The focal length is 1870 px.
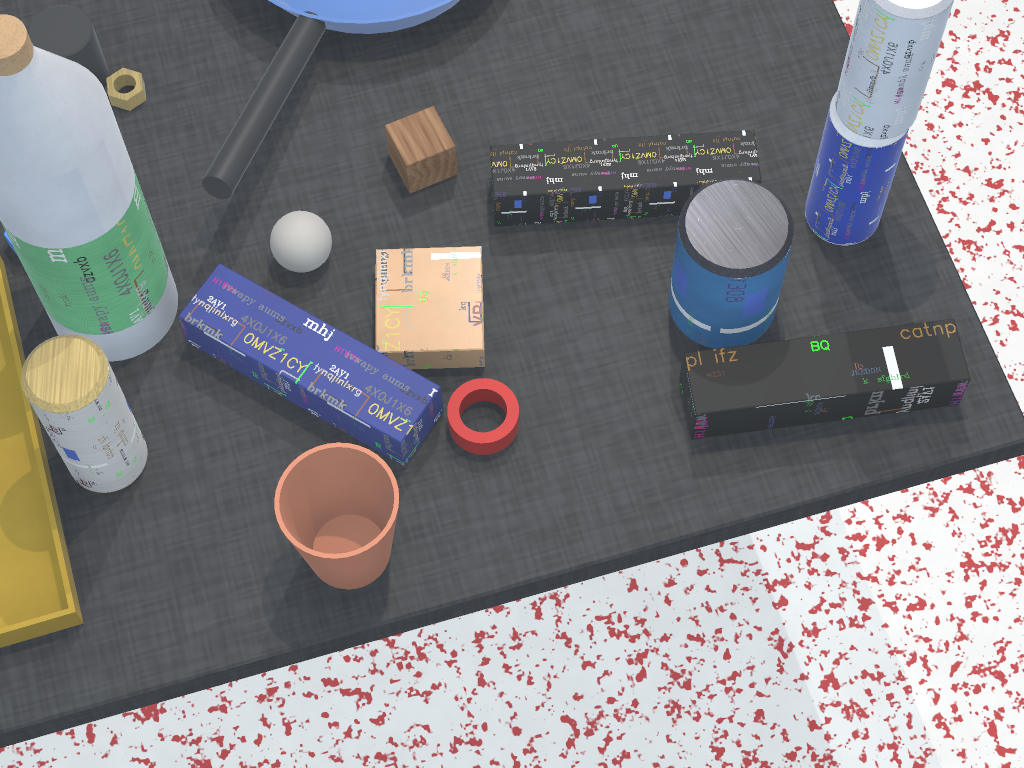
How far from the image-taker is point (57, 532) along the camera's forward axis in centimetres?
120.7

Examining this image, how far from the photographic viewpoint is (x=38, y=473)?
1.247 meters

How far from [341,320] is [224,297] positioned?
85 mm

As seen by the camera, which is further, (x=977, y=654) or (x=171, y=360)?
(x=977, y=654)

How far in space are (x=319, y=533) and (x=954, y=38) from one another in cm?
137.1

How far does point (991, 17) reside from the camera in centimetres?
231.4

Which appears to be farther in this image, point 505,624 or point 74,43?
point 505,624

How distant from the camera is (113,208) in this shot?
1141 mm

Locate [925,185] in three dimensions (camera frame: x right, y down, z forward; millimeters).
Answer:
(488, -234, 2210)

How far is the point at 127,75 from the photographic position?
1.374m

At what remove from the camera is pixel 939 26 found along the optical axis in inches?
43.19

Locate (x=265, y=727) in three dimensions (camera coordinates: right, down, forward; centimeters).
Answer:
(-25.5, 35.5, 193.6)

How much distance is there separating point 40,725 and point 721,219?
539mm

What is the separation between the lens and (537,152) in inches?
51.46

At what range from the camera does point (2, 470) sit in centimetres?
124.9

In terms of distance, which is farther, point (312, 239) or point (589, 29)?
point (589, 29)

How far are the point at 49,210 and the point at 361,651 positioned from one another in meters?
0.952
